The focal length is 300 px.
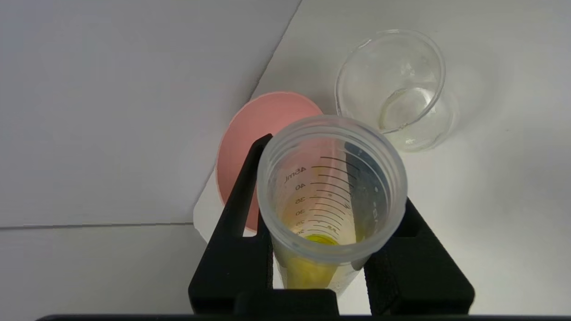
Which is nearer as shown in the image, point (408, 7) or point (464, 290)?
point (464, 290)

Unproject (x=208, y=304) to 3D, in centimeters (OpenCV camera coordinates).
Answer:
(-1.7, 3.1, 6.4)

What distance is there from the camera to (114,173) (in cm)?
34.0

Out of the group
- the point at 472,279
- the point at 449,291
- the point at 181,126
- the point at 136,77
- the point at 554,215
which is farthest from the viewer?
the point at 181,126

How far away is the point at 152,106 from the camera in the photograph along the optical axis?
0.33 meters

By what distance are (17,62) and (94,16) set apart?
70mm

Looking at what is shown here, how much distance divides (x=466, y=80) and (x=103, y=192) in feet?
1.34

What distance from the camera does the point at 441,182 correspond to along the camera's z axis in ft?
0.94

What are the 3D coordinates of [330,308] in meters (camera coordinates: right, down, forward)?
(0.009, 0.030, 0.061)

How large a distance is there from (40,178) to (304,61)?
1.063ft

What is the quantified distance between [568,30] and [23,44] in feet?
1.48

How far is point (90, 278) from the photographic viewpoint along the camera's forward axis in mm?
389

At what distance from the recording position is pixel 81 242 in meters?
0.35

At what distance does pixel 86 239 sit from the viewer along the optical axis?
35.7cm

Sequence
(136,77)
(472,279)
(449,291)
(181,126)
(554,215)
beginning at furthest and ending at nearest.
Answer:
(181,126), (136,77), (472,279), (554,215), (449,291)

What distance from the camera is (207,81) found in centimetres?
36.8

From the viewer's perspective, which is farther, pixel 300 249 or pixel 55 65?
pixel 55 65

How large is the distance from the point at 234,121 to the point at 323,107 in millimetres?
113

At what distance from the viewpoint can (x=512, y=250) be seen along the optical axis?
0.820ft

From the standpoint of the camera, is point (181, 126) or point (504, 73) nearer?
point (504, 73)

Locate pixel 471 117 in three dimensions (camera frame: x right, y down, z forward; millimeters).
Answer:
(178, -41, 281)

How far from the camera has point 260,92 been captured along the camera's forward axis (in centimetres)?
43.1

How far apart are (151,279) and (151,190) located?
0.18 meters
